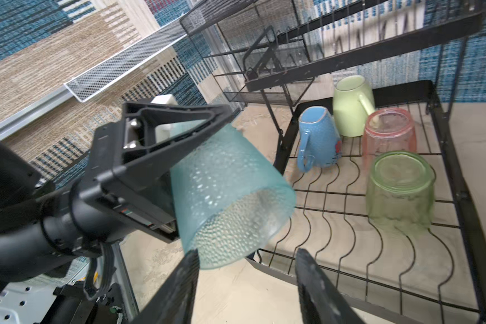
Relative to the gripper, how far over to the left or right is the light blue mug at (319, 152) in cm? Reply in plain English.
14.8 centimetres right, more or less.

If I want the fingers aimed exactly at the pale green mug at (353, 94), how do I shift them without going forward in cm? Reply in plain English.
Correction is 21.0 centimetres right and 2.0 centimetres up.

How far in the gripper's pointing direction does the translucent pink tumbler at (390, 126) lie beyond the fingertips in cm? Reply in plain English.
22.5 centimetres.

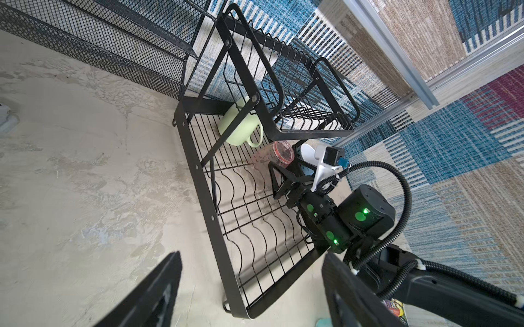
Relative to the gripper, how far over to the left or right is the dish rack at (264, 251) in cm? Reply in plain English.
2.6 centimetres right, more or less.

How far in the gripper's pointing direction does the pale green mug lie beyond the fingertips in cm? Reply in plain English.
35.7 centimetres.

